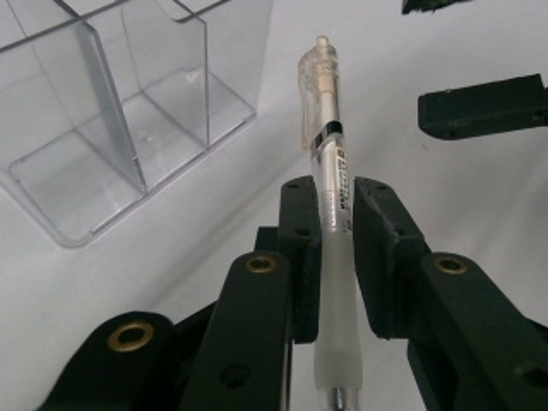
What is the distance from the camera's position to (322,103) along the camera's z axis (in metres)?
0.125

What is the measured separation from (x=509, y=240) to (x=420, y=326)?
18.0cm

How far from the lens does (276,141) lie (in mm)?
223

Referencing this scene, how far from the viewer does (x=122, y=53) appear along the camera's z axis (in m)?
0.121

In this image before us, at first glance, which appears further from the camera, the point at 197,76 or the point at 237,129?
the point at 237,129

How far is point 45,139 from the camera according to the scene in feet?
0.406

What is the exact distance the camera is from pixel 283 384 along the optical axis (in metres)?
0.050

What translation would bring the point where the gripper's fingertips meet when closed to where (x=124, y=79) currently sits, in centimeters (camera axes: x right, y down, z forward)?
(-7.0, -4.4, 2.0)

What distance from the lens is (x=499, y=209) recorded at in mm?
222

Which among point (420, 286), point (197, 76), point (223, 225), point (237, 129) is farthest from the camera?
point (237, 129)

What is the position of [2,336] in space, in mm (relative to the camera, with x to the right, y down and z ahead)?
(-108, 52, 158)

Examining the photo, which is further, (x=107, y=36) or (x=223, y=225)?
(x=223, y=225)

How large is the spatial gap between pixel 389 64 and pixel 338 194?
211 millimetres

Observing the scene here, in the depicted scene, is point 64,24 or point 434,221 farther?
point 434,221

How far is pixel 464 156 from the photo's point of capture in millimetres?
239

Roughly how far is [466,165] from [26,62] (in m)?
0.234

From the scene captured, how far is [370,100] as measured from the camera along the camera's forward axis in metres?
0.251

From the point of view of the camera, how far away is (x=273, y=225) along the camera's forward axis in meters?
0.196

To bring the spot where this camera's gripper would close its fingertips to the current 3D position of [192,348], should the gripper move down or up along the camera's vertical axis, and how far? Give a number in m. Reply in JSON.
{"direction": "down", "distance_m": 0.024}

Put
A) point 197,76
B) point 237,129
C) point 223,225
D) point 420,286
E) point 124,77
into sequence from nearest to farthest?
1. point 420,286
2. point 124,77
3. point 197,76
4. point 223,225
5. point 237,129

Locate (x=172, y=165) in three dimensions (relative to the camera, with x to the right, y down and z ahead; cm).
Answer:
(-5.2, -2.1, 19.7)

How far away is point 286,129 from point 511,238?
15.2 centimetres

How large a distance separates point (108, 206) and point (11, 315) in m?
0.057

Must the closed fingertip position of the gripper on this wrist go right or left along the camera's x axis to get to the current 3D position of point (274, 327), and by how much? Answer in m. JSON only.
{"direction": "left", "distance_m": 0.020}

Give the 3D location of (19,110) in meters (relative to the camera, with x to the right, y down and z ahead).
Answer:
(-0.070, -0.026, 0.110)

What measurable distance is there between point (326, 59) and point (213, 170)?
0.095 m

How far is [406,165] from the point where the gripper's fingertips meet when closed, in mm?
137
